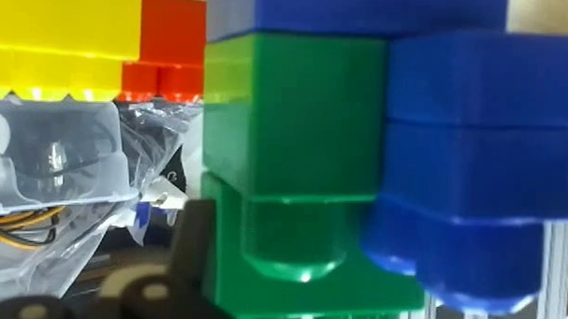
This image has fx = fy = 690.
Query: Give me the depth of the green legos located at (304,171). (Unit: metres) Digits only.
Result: 0.155
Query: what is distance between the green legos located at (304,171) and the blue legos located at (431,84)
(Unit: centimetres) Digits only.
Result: 3.4
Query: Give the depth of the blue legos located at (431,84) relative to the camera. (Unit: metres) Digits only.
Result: 0.143
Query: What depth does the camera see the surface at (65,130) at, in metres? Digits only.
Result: 0.897
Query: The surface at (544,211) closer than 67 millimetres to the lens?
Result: no
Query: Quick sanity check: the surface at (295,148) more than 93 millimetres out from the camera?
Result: yes
